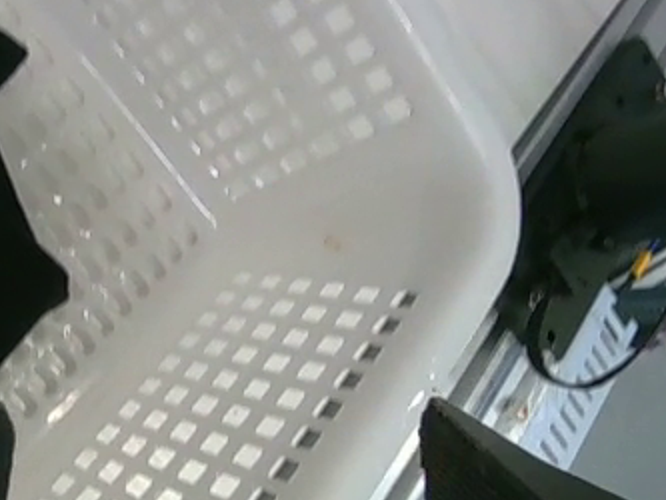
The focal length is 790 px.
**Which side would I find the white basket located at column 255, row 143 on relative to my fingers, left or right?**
right

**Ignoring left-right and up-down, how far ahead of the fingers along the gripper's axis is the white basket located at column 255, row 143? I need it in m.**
0.130

